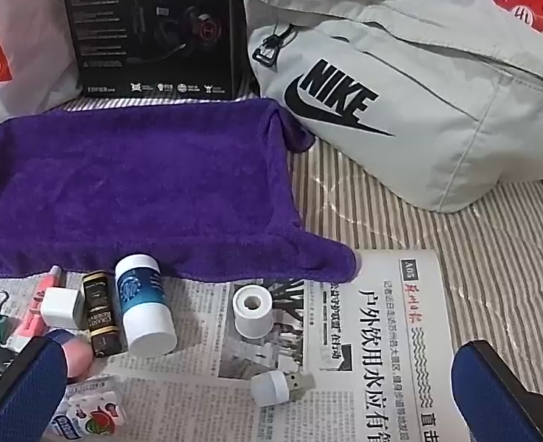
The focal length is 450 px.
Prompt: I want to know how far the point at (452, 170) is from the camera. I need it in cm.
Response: approximately 38.0 cm

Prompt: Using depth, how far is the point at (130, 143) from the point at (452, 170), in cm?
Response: approximately 34.2 cm

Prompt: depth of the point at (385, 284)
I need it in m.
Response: approximately 0.359 m

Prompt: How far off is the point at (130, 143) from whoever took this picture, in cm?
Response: approximately 49.1 cm

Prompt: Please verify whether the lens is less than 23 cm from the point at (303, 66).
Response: no

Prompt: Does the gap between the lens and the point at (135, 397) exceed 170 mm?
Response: yes

